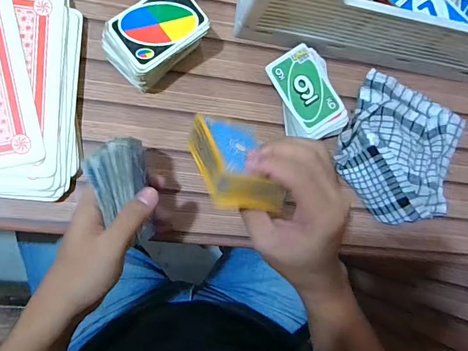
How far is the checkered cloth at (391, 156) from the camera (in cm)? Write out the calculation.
Endpoints: (427, 97), (373, 216)
Actual size ≈ 14.5 cm
Apparent size = √((427 - 373)² + (216 - 97)²) = 131 px
Focal length ≈ 370 px
Depth = focal length · actual size / apparent size = 370 · 14.5 / 131 = 41.0 cm
